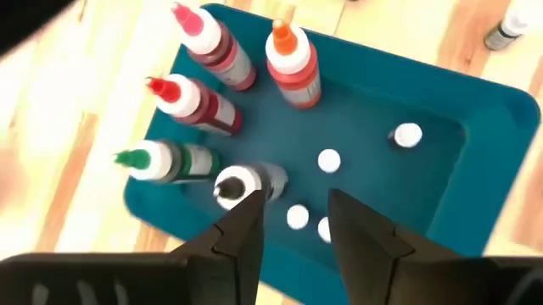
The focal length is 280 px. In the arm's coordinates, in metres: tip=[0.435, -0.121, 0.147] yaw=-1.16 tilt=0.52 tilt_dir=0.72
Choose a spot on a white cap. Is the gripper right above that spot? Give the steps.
White cap: at (299, 213)
Spot straight below the gripper: (313, 198)
Gap right in the picture ≈ -0.011 m
Gap up in the picture ≈ -0.012 m
Picture right, in the arm's axes = (cos(yaw), sin(yaw)) = (cos(-1.16), sin(-1.16)) = (0.399, -0.917)
Picture up, in the arm's axes = (-sin(yaw), cos(yaw)) = (0.917, 0.399)
Move = gap right · picture right + gap up · picture up = -0.011 · (0.399, -0.917) + (-0.012) · (0.917, 0.399) = (-0.015, 0.005) m
New position = tip + move = (0.435, -0.121) + (-0.015, 0.005) = (0.420, -0.116) m
Length of the move = √((-0.015)² + 0.005²) = 0.016 m
Lined up (within 0.02 m)? 0.016 < 0.02, so yes
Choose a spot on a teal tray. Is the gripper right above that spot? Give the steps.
Teal tray: at (436, 185)
Spot straight below the gripper: (313, 198)
Gap right in the picture ≈ 0.106 m
Gap up in the picture ≈ 0.010 m
Picture right, in the arm's axes = (cos(yaw), sin(yaw)) = (cos(-1.16), sin(-1.16)) = (0.399, -0.917)
Picture up, in the arm's axes = (-sin(yaw), cos(yaw)) = (0.917, 0.399)
Move = gap right · picture right + gap up · picture up = 0.106 · (0.399, -0.917) + 0.010 · (0.917, 0.399) = (0.051, -0.093) m
New position = tip + move = (0.435, -0.121) + (0.051, -0.093) = (0.486, -0.214) m
Length of the move = √(0.051² + (-0.093)²) = 0.106 m
Lined up (within 0.02 m)? 0.106 ≥ 0.02, so no
